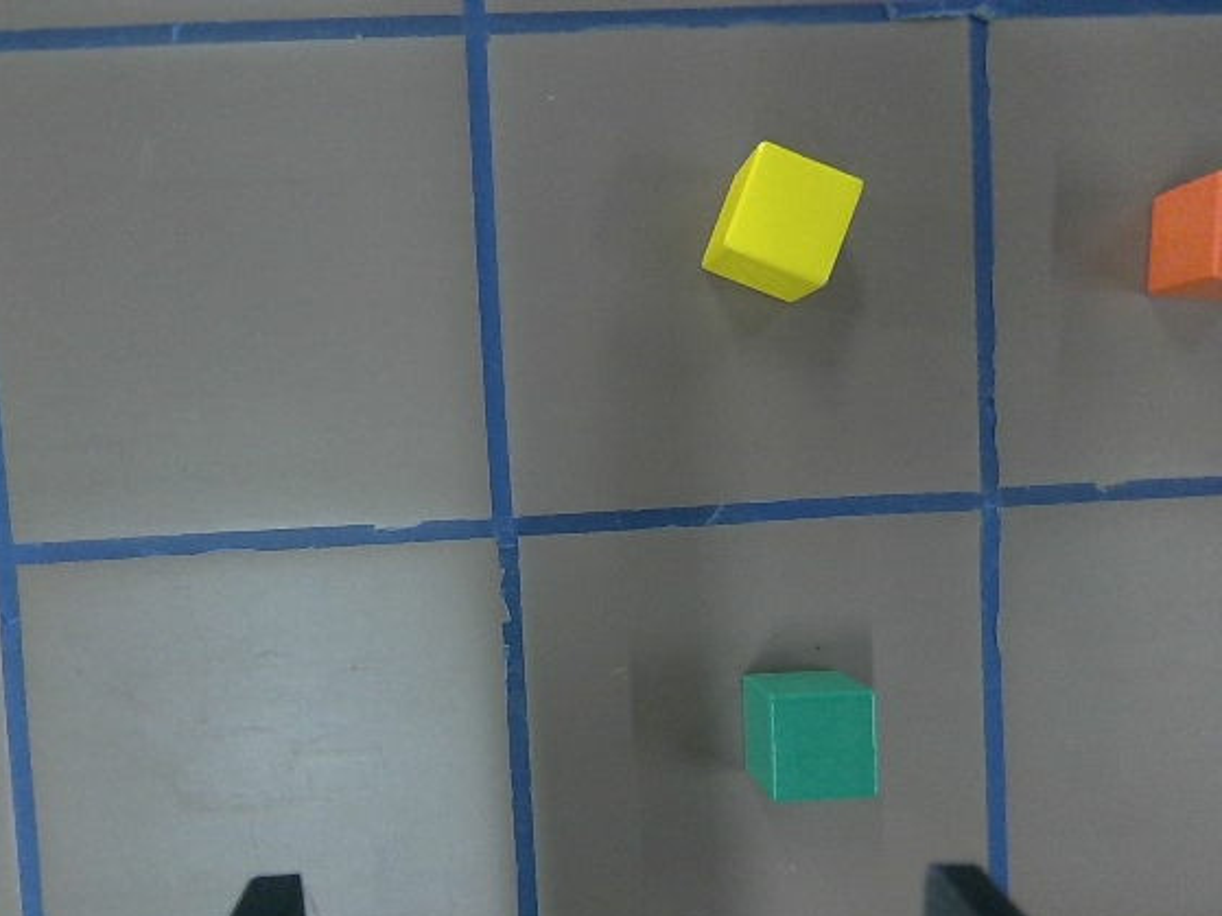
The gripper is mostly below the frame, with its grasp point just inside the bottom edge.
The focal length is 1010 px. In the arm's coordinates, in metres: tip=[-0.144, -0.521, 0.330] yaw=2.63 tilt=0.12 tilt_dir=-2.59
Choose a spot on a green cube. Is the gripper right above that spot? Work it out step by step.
Green cube: pixel (812, 720)
Where the gripper would land: (521, 639)
Error right in the picture: about 0.127 m
Error up in the picture: about -0.035 m
Picture right, in the arm's axes = (cos(yaw), sin(yaw)) = (cos(2.63), sin(2.63)) = (-0.872, 0.490)
Picture up, in the arm's axes = (-sin(yaw), cos(yaw)) = (-0.490, -0.872)
Move = error right * picture right + error up * picture up = 0.127 * (-0.872, 0.490) + (-0.035) * (-0.490, -0.872) = (-0.094, 0.093) m
Target = tip + move = (-0.144, -0.521) + (-0.094, 0.093) = (-0.238, -0.428) m
Distance to move = sqrt((-0.094)^2 + 0.093^2) = 0.132 m
Lined up (within 0.02 m)? 0.132 >= 0.02, so no
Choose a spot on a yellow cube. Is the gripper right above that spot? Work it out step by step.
Yellow cube: pixel (788, 213)
Where the gripper would land: (521, 639)
Error right in the picture: about 0.119 m
Error up in the picture: about 0.189 m
Picture right, in the arm's axes = (cos(yaw), sin(yaw)) = (cos(2.63), sin(2.63)) = (-0.872, 0.490)
Picture up, in the arm's axes = (-sin(yaw), cos(yaw)) = (-0.490, -0.872)
Move = error right * picture right + error up * picture up = 0.119 * (-0.872, 0.490) + 0.189 * (-0.490, -0.872) = (-0.196, -0.106) m
Target = tip + move = (-0.144, -0.521) + (-0.196, -0.106) = (-0.340, -0.627) m
Distance to move = sqrt((-0.196)^2 + (-0.106)^2) = 0.223 m
Lined up (within 0.02 m)? 0.223 >= 0.02, so no
